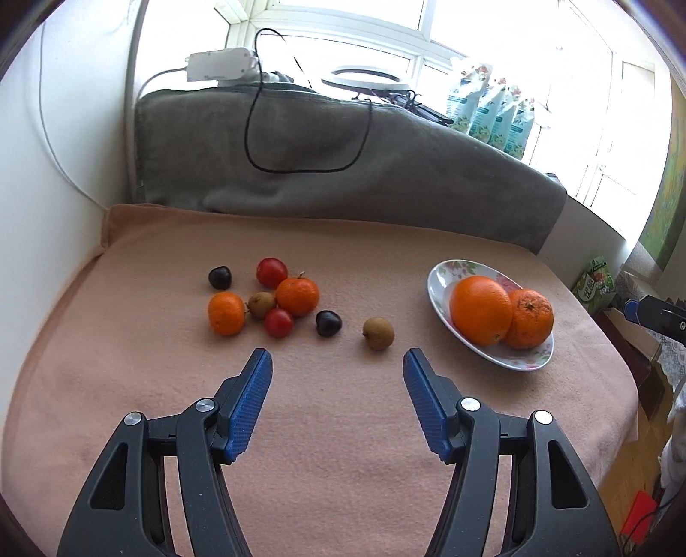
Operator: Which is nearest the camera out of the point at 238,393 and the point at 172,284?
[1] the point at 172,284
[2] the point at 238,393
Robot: [2]
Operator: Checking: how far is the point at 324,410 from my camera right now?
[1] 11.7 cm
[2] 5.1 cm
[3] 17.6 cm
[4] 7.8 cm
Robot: [3]
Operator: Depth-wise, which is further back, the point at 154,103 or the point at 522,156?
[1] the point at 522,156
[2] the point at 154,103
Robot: [1]
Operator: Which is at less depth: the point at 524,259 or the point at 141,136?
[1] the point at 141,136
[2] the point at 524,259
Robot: [1]
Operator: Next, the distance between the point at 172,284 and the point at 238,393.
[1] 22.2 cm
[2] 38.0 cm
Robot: [1]
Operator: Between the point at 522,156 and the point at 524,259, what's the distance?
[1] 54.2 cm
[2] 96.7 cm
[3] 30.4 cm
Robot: [3]
